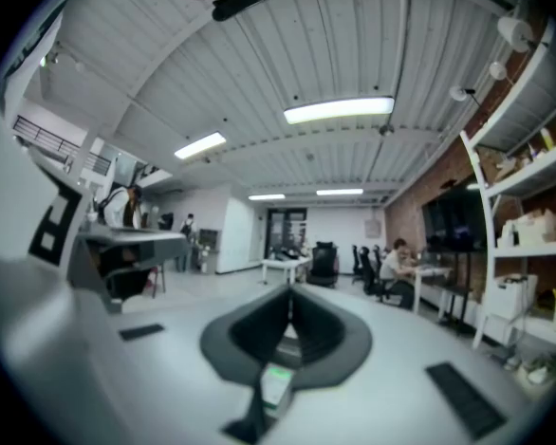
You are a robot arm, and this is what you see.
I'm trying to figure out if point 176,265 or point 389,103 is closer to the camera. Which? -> point 389,103
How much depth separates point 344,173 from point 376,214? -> about 1.25 m
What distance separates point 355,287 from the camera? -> about 3.19 m
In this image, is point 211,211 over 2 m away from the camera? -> yes
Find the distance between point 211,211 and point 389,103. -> about 4.86 m
